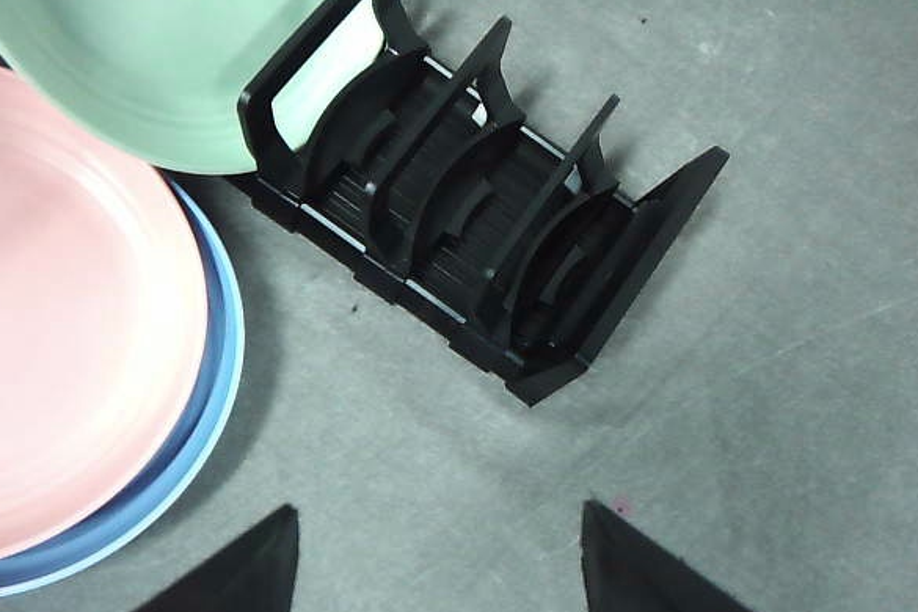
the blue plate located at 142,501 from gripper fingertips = 0.202 m
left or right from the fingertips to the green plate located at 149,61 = left
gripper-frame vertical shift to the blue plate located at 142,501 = 0.084 m down
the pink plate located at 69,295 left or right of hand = left
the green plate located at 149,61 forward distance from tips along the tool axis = 0.219 m
